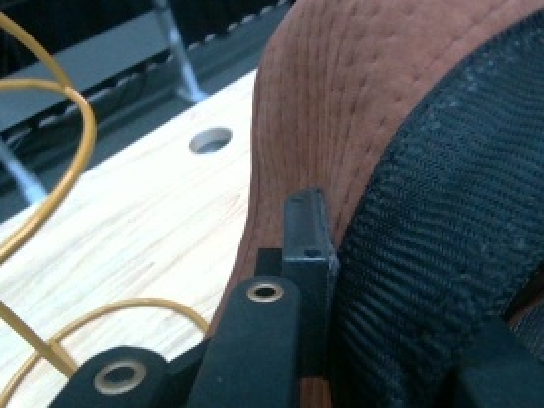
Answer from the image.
the point at x=361, y=318 z distance from camera = 0.07 m
the point at x=135, y=58 camera depth = 1.75 m
camera proximity the point at x=144, y=306 vs the point at x=357, y=274 = the point at x=357, y=274
the point at x=416, y=233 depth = 0.07 m
camera range gap the point at x=77, y=243 over the point at x=426, y=294 = 0.35 m
distance from the point at x=416, y=233 to the point at x=361, y=318 = 0.02 m
